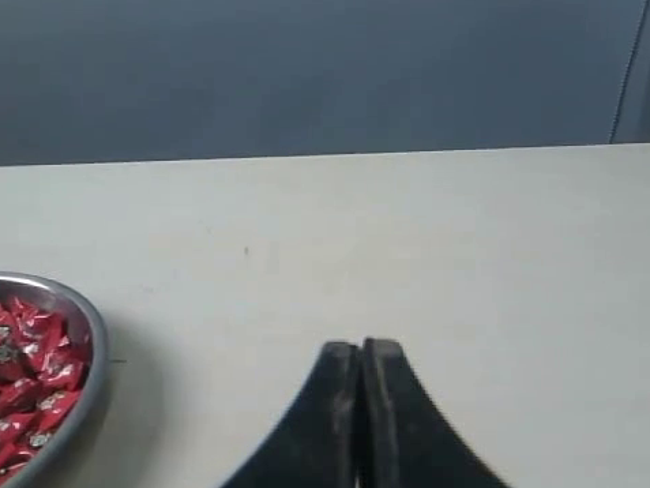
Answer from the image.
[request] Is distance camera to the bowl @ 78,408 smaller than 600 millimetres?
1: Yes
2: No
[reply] 1: Yes
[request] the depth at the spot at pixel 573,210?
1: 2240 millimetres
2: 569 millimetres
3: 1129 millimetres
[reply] 2: 569 millimetres
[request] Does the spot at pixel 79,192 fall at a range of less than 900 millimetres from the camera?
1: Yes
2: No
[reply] 1: Yes
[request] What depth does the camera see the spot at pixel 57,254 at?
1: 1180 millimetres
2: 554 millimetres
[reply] 2: 554 millimetres
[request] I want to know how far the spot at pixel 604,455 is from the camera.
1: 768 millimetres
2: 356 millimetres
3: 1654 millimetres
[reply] 2: 356 millimetres
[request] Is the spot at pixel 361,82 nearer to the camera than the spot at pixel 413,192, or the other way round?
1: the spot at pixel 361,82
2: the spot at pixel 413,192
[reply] 2: the spot at pixel 413,192
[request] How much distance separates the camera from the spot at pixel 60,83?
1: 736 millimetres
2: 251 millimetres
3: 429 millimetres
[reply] 1: 736 millimetres
